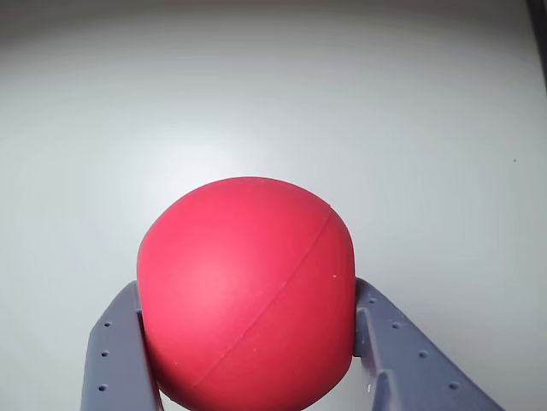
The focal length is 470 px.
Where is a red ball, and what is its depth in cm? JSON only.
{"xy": [245, 271], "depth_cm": 10.3}
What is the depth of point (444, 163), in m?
0.33
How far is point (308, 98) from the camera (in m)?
0.33
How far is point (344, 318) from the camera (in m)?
0.12
